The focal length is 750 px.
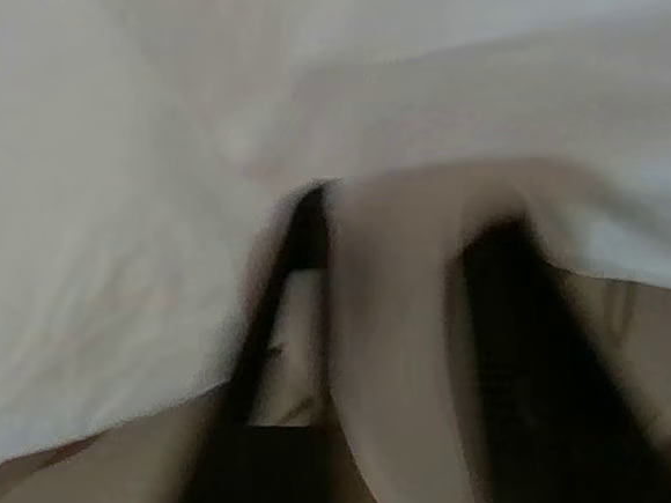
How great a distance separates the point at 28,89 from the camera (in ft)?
0.985

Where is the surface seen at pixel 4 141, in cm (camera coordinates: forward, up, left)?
(30.4, 4.5, 13.5)

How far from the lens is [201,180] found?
0.346 metres

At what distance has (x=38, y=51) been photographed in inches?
11.71

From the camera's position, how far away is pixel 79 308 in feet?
1.193

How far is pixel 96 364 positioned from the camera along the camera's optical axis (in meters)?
0.399

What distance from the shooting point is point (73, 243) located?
1.101 feet

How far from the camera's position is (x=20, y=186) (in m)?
0.313

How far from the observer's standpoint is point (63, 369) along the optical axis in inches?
15.18

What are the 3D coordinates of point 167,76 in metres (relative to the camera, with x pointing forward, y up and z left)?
(0.309, 0.072, 0.070)

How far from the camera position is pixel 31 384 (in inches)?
14.87
